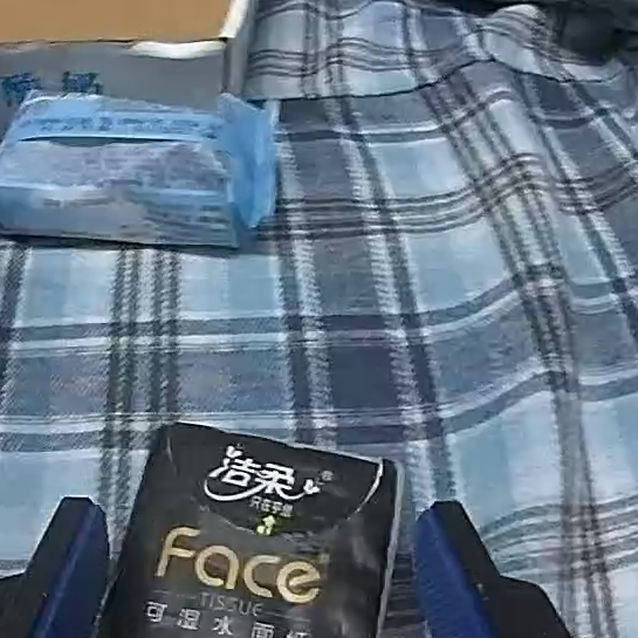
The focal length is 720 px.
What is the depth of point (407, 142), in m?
0.222
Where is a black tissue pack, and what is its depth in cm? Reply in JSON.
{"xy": [240, 623], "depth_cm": 11.3}
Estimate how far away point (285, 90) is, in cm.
24.0
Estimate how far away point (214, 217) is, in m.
0.180
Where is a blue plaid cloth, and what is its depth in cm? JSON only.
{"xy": [591, 259], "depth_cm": 19.2}
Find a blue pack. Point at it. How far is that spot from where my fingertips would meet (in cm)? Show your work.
Where the fingertips would meet: at (258, 528), depth ~ 12.9 cm
Blue pack: at (96, 169), depth ~ 17.8 cm
Forward = object depth - fingertip depth = 17.8 - 12.9 = 4.9 cm
Right of the fingertips ~ -4.1 cm
Down from the fingertips ~ -7.8 cm
Distance = sqrt(forward**2 + right**2 + down**2) = sqrt(4.9**2 + (-4.1)**2 + (-7.8)**2) = 10.1 cm
